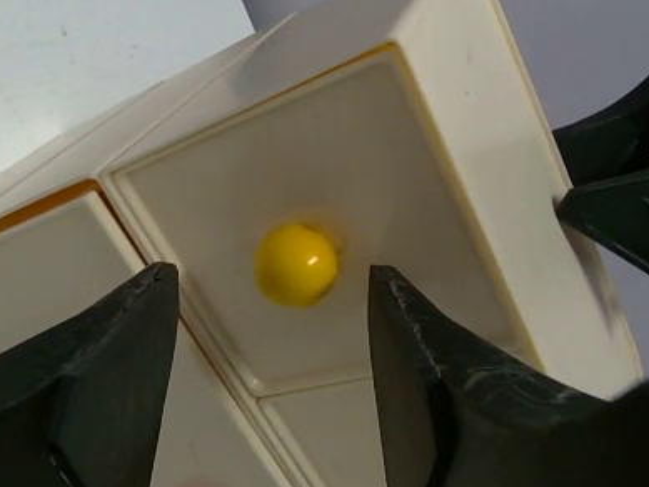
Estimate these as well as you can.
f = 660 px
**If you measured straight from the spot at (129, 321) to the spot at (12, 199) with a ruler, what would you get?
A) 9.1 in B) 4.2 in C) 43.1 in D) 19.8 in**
B)

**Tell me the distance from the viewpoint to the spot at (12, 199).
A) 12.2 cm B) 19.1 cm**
B)

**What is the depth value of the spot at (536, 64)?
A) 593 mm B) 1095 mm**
A)

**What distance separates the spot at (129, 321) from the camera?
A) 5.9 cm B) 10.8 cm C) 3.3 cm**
B)

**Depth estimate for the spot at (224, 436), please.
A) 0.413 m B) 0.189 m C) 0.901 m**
B)

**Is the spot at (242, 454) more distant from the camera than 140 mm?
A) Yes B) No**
A)

